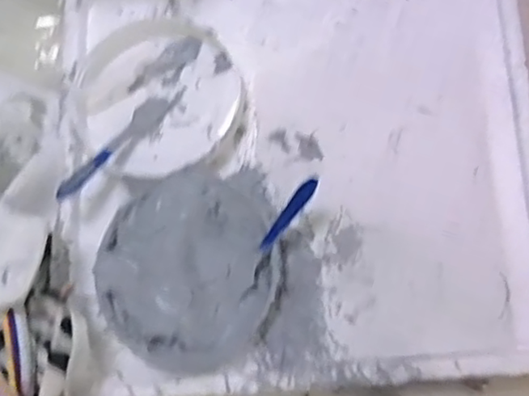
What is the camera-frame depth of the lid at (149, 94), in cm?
36.3
